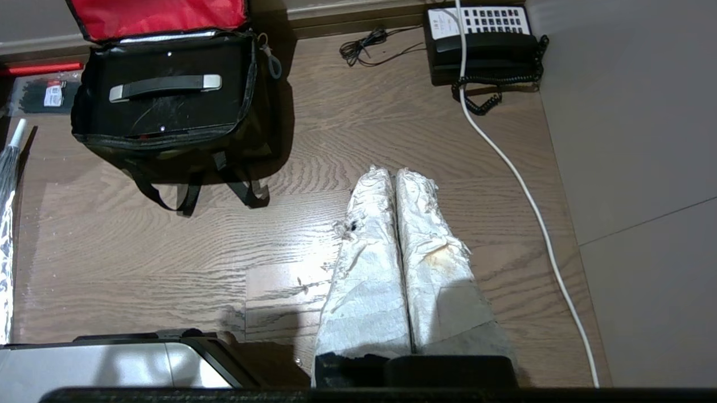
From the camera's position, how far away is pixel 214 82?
0.62 metres

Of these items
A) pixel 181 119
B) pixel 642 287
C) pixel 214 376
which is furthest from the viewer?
pixel 181 119

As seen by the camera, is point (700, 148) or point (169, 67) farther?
point (169, 67)

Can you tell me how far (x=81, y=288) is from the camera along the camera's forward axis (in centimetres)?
69.1

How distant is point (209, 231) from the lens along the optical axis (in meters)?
0.70

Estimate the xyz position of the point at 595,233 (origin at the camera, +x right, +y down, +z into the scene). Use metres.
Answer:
(0.384, 0.052, 0.589)

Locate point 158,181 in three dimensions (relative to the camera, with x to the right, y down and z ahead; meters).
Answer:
(-0.399, -0.039, 0.739)

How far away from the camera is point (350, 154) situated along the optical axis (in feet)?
2.39

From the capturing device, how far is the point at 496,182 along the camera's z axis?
685 millimetres

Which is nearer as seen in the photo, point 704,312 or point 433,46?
point 704,312

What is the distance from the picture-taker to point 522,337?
60.8cm

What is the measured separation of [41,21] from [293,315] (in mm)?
765

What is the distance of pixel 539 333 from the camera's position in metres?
0.61

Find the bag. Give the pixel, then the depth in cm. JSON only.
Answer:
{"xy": [172, 153], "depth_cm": 60.0}

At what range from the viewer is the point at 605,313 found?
58.8 cm

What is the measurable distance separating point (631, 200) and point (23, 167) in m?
1.12

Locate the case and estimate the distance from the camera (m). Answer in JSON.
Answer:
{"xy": [166, 107], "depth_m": 0.617}

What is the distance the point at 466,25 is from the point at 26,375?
2.809ft

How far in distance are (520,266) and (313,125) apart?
47.3cm
